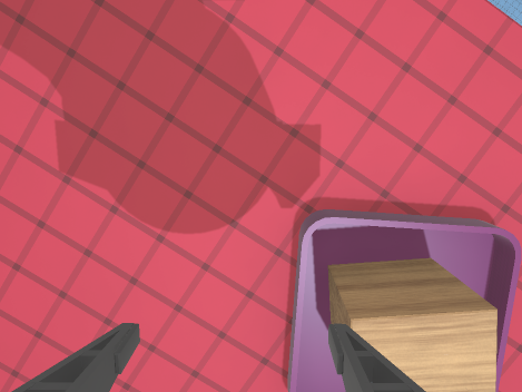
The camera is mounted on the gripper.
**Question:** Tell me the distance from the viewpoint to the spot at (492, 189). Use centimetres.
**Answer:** approximately 20.0 centimetres

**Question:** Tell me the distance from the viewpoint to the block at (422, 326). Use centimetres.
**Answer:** approximately 14.4 centimetres

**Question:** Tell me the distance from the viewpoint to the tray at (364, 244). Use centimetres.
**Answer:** approximately 20.4 centimetres

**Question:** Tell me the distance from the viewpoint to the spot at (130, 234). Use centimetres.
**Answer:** approximately 21.1 centimetres

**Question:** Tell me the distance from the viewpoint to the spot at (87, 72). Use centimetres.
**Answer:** approximately 19.9 centimetres

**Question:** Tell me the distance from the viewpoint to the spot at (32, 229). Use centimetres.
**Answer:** approximately 21.2 centimetres

